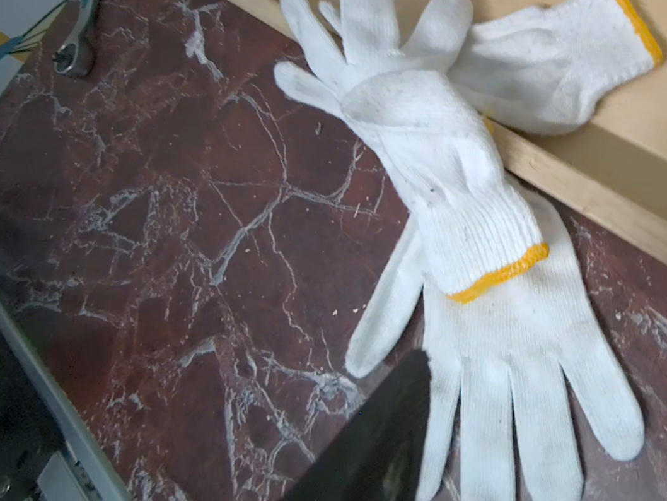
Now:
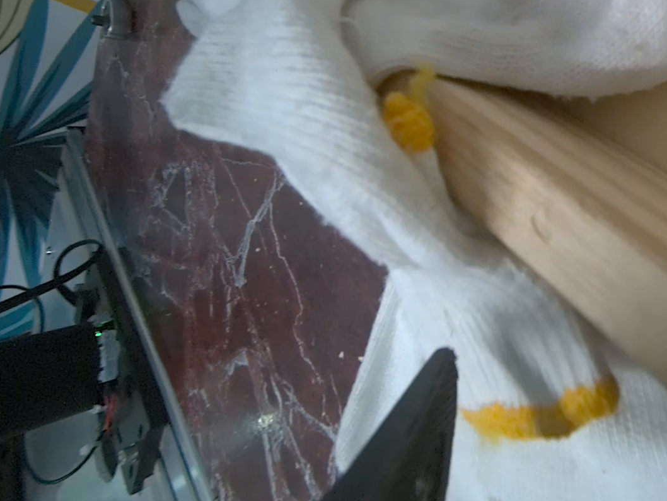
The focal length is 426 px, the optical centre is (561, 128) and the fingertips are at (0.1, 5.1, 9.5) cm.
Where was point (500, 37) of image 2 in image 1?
[506, 104]
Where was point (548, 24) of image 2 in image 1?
[525, 102]
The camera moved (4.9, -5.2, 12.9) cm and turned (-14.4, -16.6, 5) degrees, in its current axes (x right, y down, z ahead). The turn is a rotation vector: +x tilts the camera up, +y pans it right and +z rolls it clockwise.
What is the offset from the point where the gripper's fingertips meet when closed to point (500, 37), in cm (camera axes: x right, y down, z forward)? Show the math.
In image 1: (506, 104)
Lens distortion: small
Without the rotation = (506, 104) rotated by (14.4, 16.6, -5) degrees = (624, -9)
Disparity in x = 624 - 500 = 124 px
Pixels from centre = 624 - 561 = 63 px
Depth = (focal length × move right - pixels from centre × move ahead) / disparity = (426 × 4.9 - 63 × 12.9) / 124 = (2087.4 - 812.7) / 124 = 1274.7 / 124 = 10.3 cm
Right of the camera ≈ -1.5 cm
Down from the camera ≈ -2.0 cm
From the fingertips = (right, down, depth) - fingertips = (-1.5, -2.0, 10.3) - (0.1, 5.1, 9.5) = (-1.6, -7.1, 0.8) cm
Would the fingertips close on that exact spot? no
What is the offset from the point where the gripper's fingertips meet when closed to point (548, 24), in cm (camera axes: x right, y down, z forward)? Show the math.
In image 1: (525, 102)
Lens distortion: small
Without the rotation = (525, 102) rotated by (14.4, 16.6, -5) degrees = (644, -14)
Disparity in x = 644 - 548 = 96 px
Pixels from centre = 644 - 561 = 83 px
Depth = (focal length × move right - pixels from centre × move ahead) / disparity = (426 × 4.9 - 83 × 12.9) / 96 = (2087.4 - 1070.7) / 96 = 1016.7 / 96 = 10.6 cm
Right of the camera ≈ -0.3 cm
Down from the camera ≈ -2.4 cm
From the fingertips = (right, down, depth) - fingertips = (-0.3, -2.4, 10.6) - (0.1, 5.1, 9.5) = (-0.4, -7.5, 1.1) cm
Would the fingertips close on that exact spot? no
